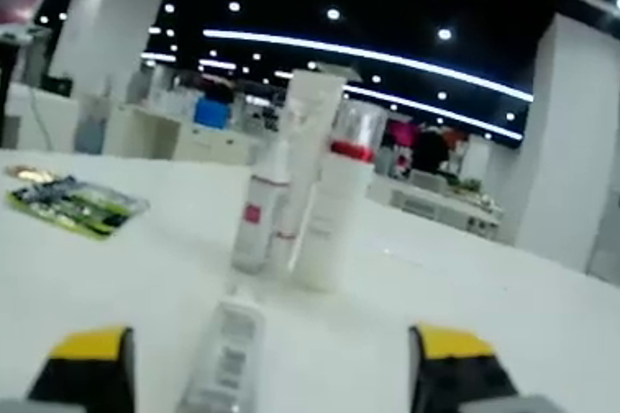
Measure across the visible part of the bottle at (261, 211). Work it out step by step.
True size ~ 12.2 cm
Edges: (246, 271), (282, 134)
Size in pixels = sqrt((282 - 246)**2 + (271 - 134)**2) = 142 px
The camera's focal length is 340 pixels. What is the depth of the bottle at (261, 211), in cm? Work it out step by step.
Distance = focal length * true size / size in pixels = 340 * 12.2 / 142 = 29.2 cm
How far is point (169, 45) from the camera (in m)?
5.071
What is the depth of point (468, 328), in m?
0.275
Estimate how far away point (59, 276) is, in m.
0.193
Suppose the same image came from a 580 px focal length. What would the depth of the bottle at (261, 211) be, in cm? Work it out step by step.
Distance = focal length * true size / size in pixels = 580 * 12.2 / 142 = 49.8 cm
